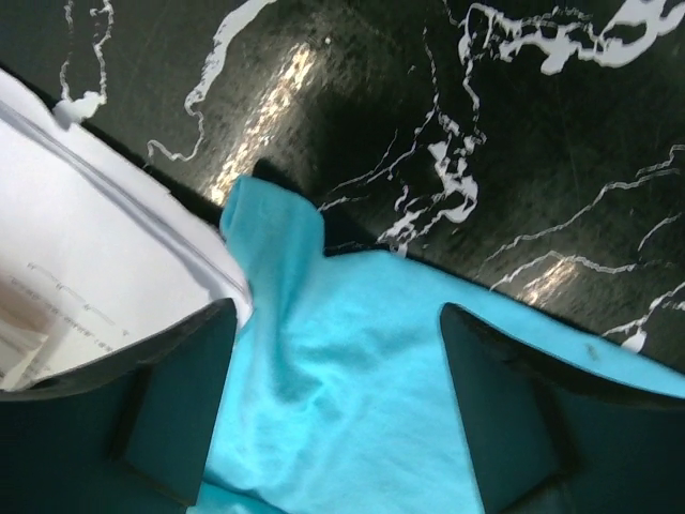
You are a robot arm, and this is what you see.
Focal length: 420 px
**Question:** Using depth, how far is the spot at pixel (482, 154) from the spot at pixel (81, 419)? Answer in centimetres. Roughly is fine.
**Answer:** approx. 14 centimetres

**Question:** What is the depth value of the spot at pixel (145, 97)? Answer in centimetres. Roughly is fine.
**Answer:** approx. 15 centimetres

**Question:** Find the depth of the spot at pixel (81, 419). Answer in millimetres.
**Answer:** approx. 60 millimetres

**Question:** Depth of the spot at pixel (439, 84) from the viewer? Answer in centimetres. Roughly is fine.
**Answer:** approx. 14 centimetres

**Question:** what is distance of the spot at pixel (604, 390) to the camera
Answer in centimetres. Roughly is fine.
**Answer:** approx. 8 centimetres

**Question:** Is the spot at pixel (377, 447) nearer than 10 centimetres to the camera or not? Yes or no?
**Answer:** no

